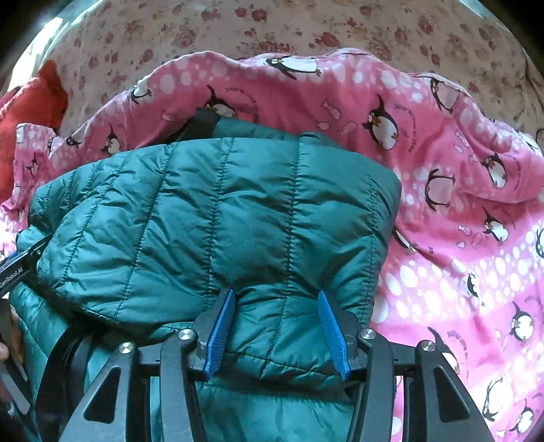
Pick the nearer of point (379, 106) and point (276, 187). point (276, 187)
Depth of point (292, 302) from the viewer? 10.8 cm
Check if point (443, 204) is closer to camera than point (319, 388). no
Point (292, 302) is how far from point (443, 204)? 22.3 cm
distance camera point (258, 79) 15.9 cm
